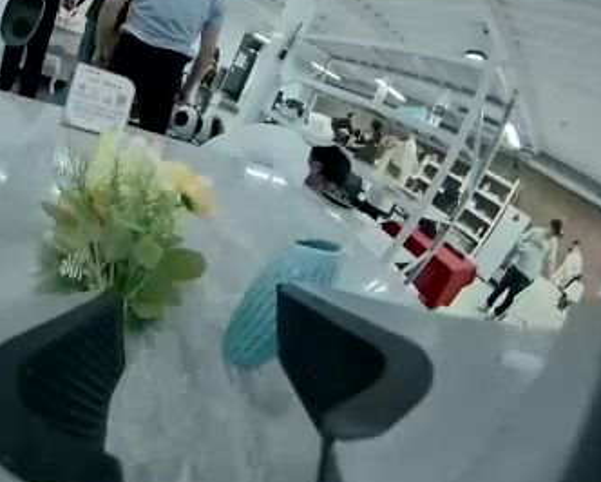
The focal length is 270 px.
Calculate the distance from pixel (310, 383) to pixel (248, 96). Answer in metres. 3.00
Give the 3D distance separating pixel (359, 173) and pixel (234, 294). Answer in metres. 1.67
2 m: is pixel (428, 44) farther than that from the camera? Yes.
